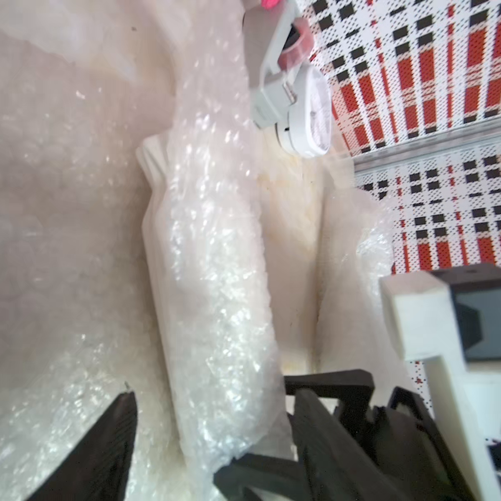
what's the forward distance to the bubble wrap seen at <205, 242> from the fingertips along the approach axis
0.059 m.
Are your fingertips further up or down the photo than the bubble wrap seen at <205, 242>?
Down.
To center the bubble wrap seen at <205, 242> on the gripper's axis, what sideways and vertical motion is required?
Left by 0.003 m, up by 0.029 m.
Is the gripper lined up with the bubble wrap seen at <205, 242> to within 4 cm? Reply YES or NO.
YES.
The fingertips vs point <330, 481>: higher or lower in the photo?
Higher.
